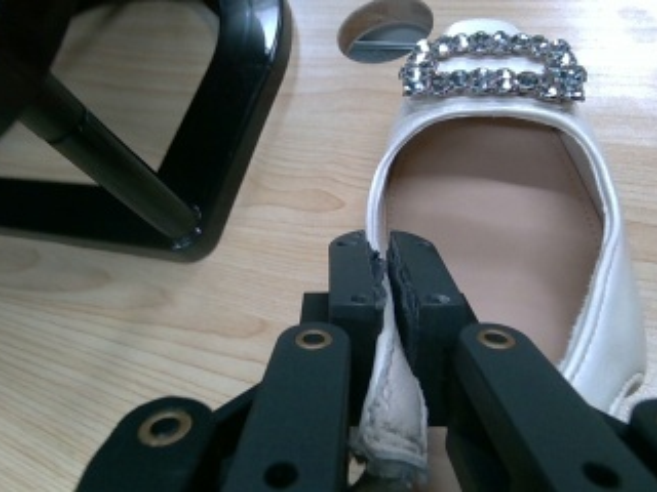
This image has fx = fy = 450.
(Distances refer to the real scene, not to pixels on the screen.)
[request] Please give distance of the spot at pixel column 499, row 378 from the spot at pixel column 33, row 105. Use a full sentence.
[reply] In the real scene, the spot at pixel column 499, row 378 and the spot at pixel column 33, row 105 are separated by 5.2 in, point to point.
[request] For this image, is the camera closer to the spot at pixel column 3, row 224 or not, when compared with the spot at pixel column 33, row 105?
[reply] No
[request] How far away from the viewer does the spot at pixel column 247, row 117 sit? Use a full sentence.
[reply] Relative to the camera, the spot at pixel column 247, row 117 sits at a depth of 8.3 in.
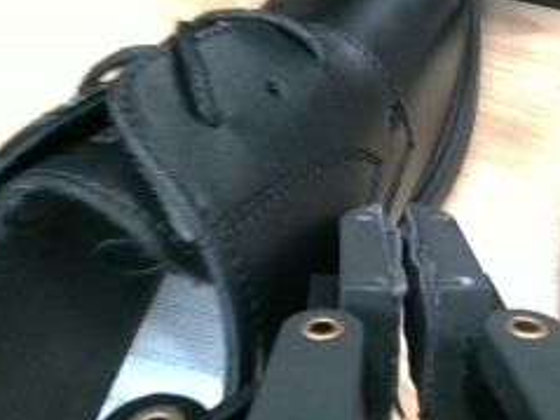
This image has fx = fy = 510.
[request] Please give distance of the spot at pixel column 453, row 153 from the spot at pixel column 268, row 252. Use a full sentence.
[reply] In the real scene, the spot at pixel column 453, row 153 and the spot at pixel column 268, row 252 are separated by 4.5 in, point to point.
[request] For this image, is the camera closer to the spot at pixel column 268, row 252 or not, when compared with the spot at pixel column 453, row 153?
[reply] Yes
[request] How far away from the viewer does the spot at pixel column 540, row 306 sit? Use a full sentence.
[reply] Relative to the camera, the spot at pixel column 540, row 306 sits at a depth of 5.8 in.
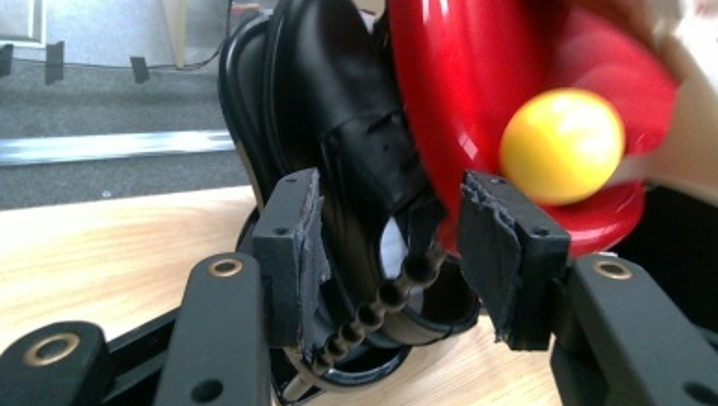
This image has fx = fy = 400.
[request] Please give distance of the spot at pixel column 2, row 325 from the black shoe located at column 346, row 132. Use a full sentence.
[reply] In the real scene, the spot at pixel column 2, row 325 and the black shoe located at column 346, row 132 are separated by 12.7 in, point to point.
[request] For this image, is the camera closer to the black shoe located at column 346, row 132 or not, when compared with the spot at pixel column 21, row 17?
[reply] Yes
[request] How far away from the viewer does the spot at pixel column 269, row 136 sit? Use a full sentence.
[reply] Relative to the camera, the spot at pixel column 269, row 136 sits at a depth of 11.4 in.
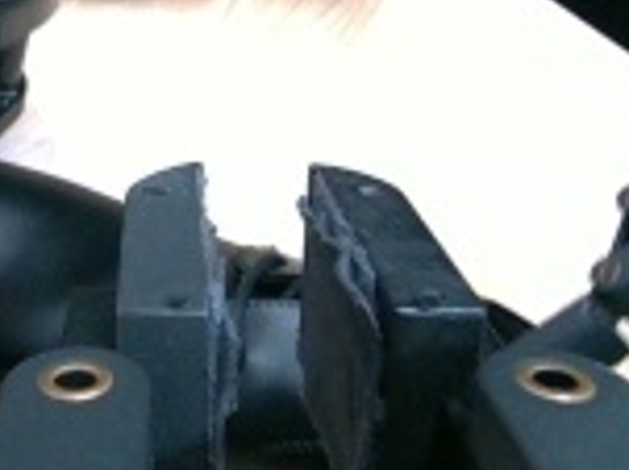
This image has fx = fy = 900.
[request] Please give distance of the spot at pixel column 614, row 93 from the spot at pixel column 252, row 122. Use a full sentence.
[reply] In the real scene, the spot at pixel column 614, row 93 and the spot at pixel column 252, row 122 are separated by 8.7 in, point to point.
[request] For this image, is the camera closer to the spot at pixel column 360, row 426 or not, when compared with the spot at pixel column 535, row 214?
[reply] Yes
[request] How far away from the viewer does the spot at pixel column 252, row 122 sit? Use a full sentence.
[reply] Relative to the camera, the spot at pixel column 252, row 122 sits at a depth of 15.4 in.
